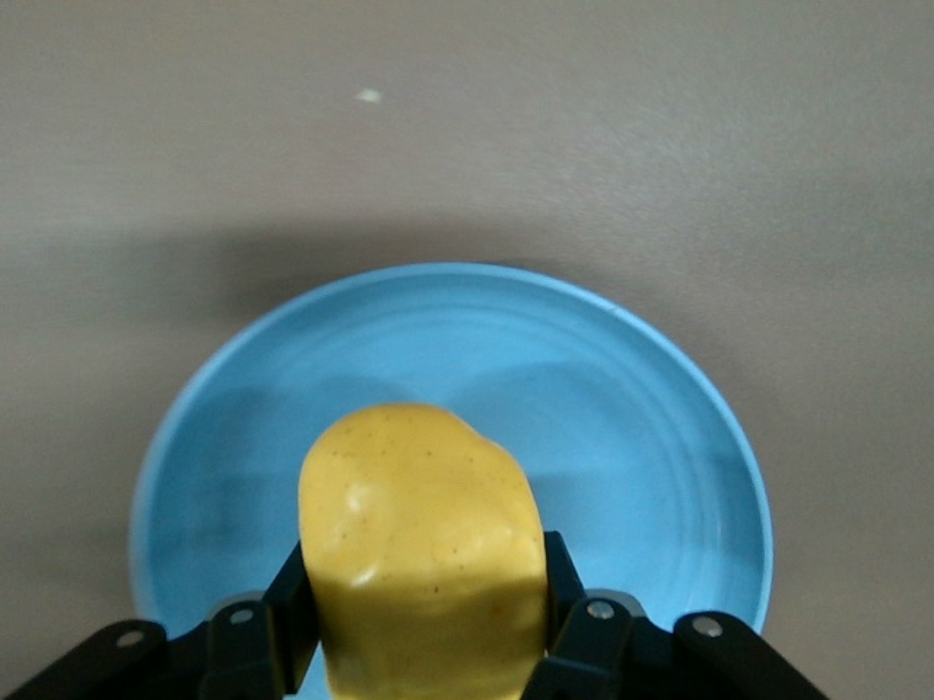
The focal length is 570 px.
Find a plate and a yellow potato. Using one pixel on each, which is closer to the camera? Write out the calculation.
Plate: at (634, 452), depth ≈ 18.2 cm
Yellow potato: at (419, 525), depth ≈ 12.3 cm
Compare the depths: 12.3 < 18.2
Closer to the camera: yellow potato
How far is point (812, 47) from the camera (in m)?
0.165
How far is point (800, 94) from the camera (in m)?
0.168
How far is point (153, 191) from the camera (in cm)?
17.7
